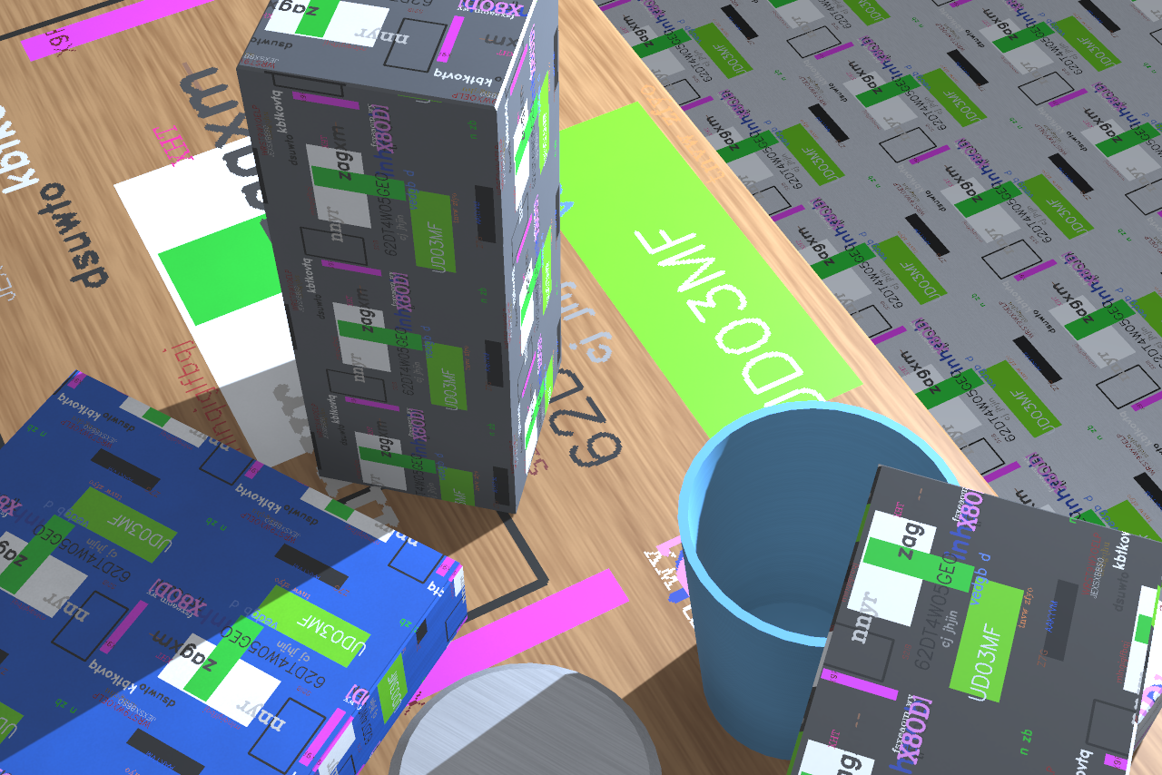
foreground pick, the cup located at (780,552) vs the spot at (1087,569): the spot at (1087,569)
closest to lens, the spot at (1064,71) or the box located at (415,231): the box located at (415,231)
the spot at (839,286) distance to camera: 185 cm
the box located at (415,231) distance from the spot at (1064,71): 167 cm
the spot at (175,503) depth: 60 cm
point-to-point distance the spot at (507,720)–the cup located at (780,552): 11 cm
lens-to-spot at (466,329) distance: 56 cm
